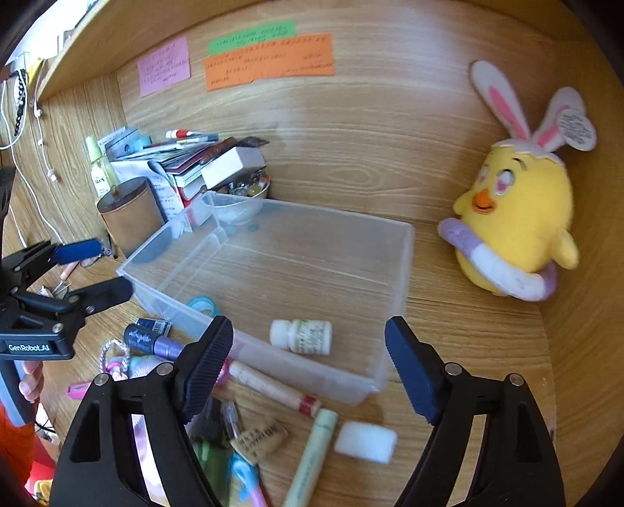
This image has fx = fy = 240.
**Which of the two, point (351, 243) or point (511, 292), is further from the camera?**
Point (351, 243).

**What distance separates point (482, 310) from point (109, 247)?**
~59.4 centimetres.

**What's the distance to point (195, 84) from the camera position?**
~29.4 centimetres.

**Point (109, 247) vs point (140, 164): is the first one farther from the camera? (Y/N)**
Y.

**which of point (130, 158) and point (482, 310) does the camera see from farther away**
Point (130, 158).

